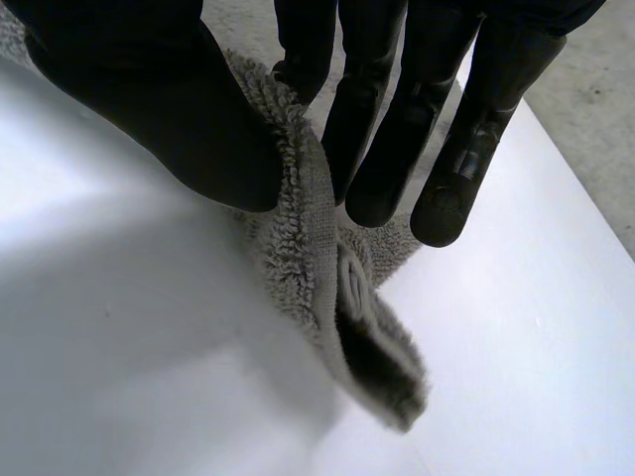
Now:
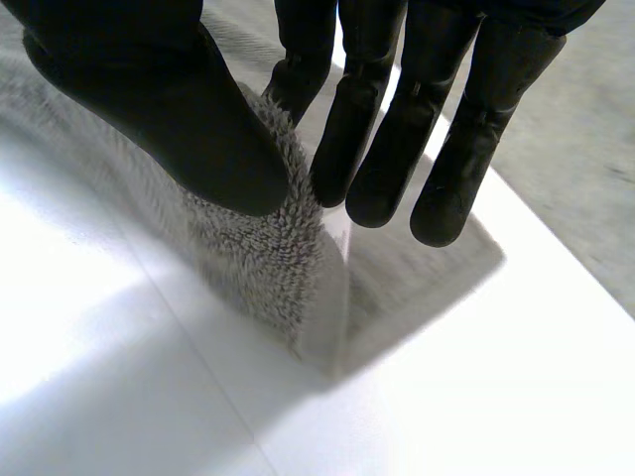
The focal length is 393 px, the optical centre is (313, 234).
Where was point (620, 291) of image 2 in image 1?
out of view
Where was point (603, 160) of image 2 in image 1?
out of view
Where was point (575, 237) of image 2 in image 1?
out of view
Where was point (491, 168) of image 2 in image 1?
[578, 179]
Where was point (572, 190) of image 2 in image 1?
out of view
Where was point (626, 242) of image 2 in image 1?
out of view
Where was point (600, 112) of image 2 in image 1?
out of view
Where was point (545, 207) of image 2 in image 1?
[626, 227]
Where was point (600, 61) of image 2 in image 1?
out of view
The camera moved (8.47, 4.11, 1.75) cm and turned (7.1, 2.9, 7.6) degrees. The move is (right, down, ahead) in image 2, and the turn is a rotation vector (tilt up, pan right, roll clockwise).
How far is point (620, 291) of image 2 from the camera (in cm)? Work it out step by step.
Same point in image 1: out of view, so can't triangulate
Estimated depth ~ 52.8 cm
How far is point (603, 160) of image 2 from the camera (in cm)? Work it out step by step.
Same point in image 1: out of view, so can't triangulate
Estimated depth ~ 50.1 cm
